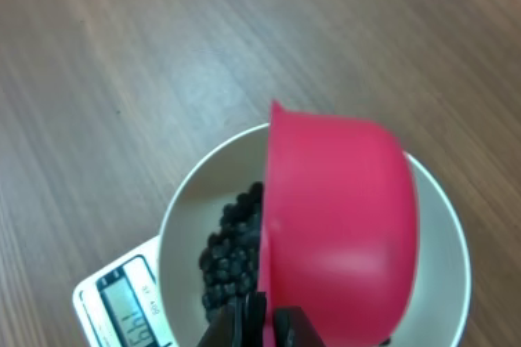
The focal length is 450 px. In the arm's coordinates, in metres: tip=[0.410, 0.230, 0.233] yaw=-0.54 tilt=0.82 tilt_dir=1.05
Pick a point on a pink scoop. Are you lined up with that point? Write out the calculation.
Pink scoop: pixel (340, 210)
Spot straight below the gripper: (262, 328)
Error right in the picture ≈ 0.022 m
Error up in the picture ≈ 0.034 m
Picture right, in the arm's axes = (cos(yaw), sin(yaw)) = (cos(-0.54), sin(-0.54)) = (0.858, -0.514)
Picture up, in the arm's axes = (-sin(yaw), cos(yaw)) = (0.514, 0.858)
Move = error right × picture right + error up × picture up = 0.022 × (0.858, -0.514) + 0.034 × (0.514, 0.858) = (0.036, 0.018) m
New position = tip + move = (0.410, 0.230) + (0.036, 0.018) = (0.446, 0.248) m
Length of the move = √(0.036² + 0.018²) = 0.040 m
Lined up (within 0.02 m)? 0.040 ≥ 0.02, so no
